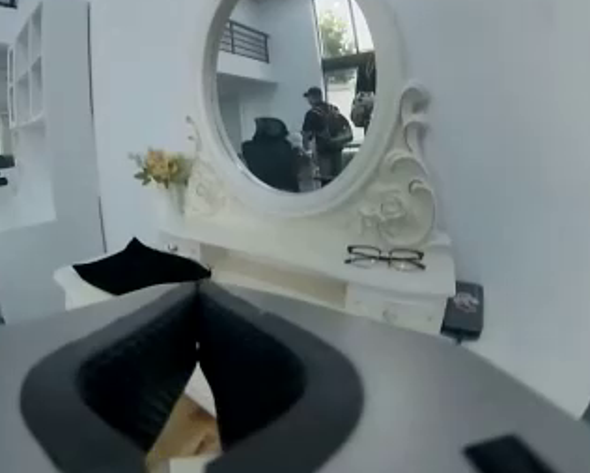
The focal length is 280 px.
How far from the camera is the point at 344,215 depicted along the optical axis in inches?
25.14

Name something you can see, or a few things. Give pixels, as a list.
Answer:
- oval mirror [305,105]
- drawer [182,447]

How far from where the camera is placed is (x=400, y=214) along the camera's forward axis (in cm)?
57.0

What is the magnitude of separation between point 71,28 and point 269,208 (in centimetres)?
131.5

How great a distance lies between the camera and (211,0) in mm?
550

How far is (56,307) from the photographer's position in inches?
44.16

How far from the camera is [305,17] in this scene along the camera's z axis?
1.719 feet

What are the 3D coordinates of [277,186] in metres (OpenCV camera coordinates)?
(-0.041, -0.124, 0.714)

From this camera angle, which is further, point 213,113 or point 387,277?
point 213,113

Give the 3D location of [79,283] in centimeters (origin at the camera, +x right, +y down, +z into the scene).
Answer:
(-51.6, 15.3, 58.8)

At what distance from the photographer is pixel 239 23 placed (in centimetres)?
58.4

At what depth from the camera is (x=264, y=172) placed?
2.358ft

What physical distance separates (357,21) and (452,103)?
245mm

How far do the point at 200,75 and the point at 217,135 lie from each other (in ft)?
0.585

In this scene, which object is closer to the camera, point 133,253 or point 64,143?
point 133,253

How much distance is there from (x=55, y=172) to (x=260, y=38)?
1122 mm

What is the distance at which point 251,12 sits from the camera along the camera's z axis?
0.560 meters

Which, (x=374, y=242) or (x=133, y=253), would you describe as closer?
(x=374, y=242)
